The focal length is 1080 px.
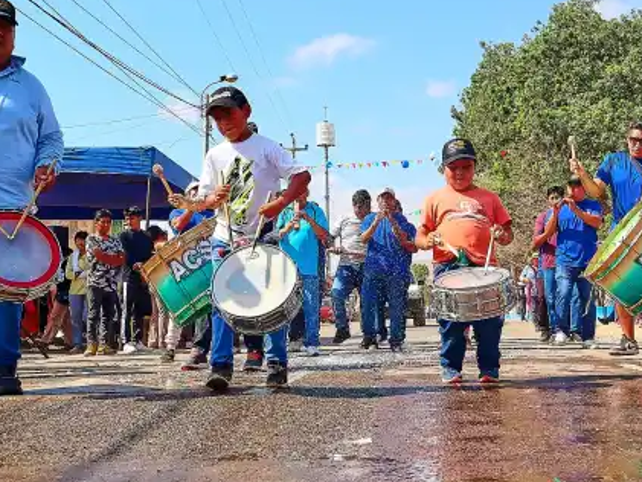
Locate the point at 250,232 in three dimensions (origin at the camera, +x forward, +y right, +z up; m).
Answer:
(7.10, -0.45, 0.06)

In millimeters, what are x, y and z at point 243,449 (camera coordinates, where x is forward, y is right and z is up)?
(4186, -284, -776)

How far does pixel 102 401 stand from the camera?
6.14 metres

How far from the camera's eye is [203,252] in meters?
8.66

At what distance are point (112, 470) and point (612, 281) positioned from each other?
4.72m

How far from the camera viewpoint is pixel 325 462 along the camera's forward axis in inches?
150

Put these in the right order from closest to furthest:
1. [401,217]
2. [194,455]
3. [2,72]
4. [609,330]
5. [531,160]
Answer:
[194,455], [2,72], [401,217], [609,330], [531,160]

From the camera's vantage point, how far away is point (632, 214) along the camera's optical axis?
7.45 meters

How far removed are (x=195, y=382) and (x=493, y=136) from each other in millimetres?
37794

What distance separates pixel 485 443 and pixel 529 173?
37.4 m

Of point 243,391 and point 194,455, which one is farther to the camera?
point 243,391

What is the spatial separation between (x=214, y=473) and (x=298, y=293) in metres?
3.01

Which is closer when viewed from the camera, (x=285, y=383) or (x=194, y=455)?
(x=194, y=455)

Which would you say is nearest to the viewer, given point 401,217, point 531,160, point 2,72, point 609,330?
point 2,72

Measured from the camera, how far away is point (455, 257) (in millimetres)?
7196

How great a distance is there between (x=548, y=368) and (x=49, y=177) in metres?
4.19

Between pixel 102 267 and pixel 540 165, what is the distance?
27.4 metres

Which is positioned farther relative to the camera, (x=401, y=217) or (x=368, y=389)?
(x=401, y=217)

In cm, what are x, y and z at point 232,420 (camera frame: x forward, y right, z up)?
(513, -40, -82)

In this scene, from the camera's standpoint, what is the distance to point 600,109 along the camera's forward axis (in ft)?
122

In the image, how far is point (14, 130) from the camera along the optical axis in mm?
6409

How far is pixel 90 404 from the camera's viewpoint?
5976mm

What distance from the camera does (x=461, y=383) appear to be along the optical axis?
7050 millimetres
